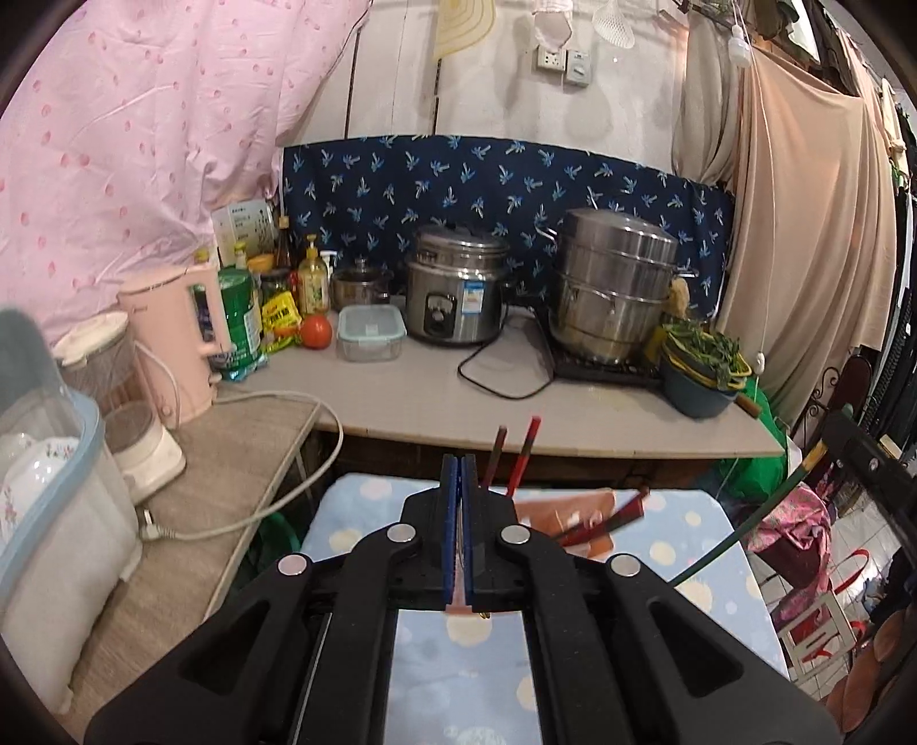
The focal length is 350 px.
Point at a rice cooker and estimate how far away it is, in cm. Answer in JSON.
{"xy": [458, 292], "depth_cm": 76.1}
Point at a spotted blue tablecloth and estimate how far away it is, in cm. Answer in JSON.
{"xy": [700, 547], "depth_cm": 41.3}
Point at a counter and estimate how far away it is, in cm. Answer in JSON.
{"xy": [412, 396], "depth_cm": 66.3}
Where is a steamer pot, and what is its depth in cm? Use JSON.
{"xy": [616, 286], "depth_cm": 65.1}
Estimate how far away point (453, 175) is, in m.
0.884
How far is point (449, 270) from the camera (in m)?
0.747
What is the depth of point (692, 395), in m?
0.652
